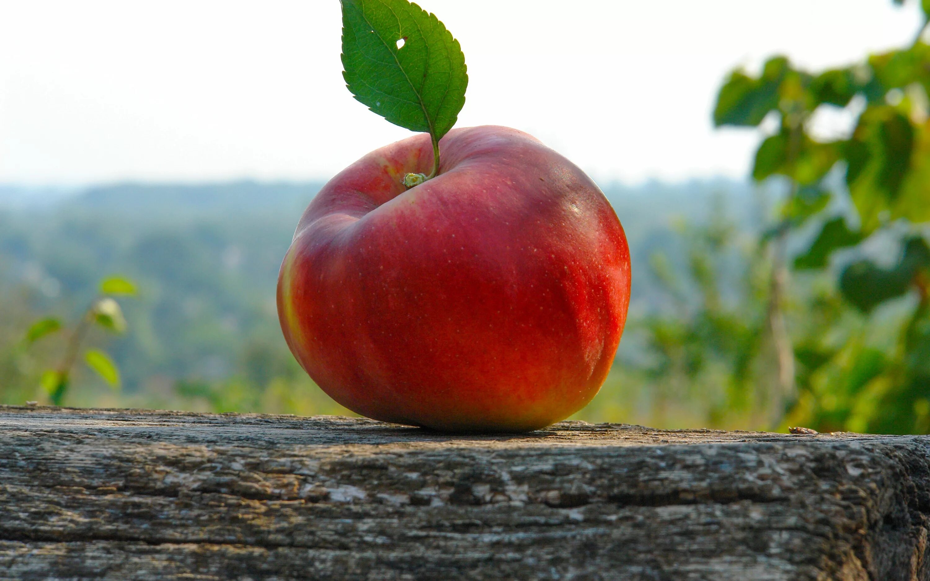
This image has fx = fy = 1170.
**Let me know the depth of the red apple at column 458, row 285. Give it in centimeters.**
26.2cm.

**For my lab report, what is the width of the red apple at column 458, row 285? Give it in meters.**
0.080m.

